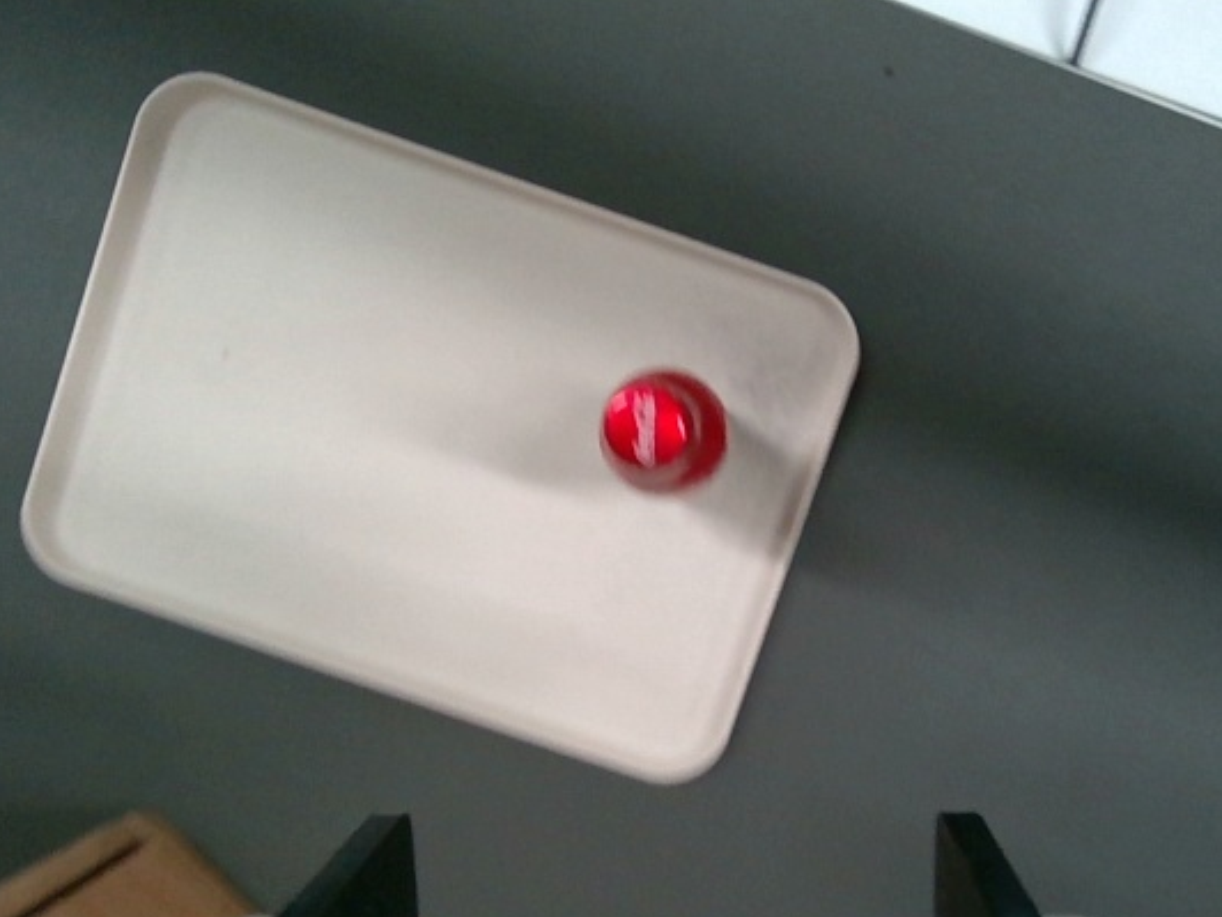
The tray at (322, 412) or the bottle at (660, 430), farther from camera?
tray
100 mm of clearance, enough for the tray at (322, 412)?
no
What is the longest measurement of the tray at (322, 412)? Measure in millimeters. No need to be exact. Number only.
385
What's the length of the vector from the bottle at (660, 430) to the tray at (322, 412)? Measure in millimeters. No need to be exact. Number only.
246
